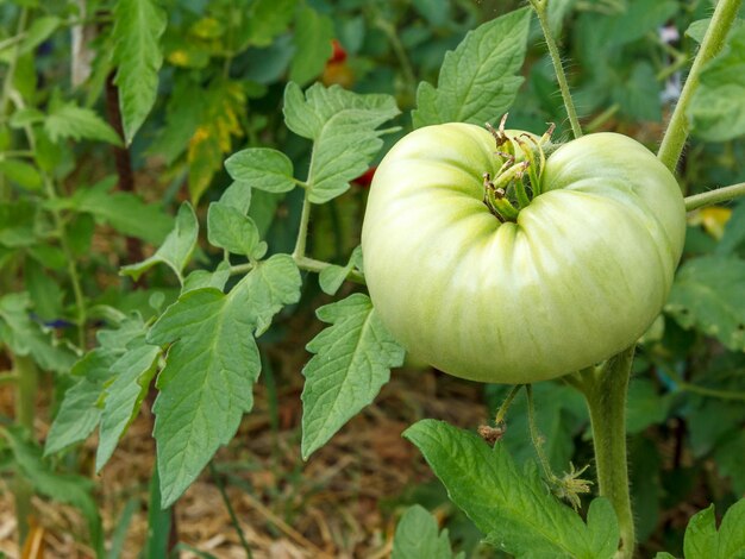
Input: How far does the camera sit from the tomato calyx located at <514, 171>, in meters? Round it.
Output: 0.50m
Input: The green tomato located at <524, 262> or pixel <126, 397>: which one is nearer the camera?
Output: the green tomato located at <524, 262>
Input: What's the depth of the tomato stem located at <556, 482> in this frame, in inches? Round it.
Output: 21in
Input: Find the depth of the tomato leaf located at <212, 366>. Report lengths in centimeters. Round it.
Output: 54cm
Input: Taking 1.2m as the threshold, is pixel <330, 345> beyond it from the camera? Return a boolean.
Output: false
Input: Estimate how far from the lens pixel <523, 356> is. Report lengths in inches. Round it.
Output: 19in
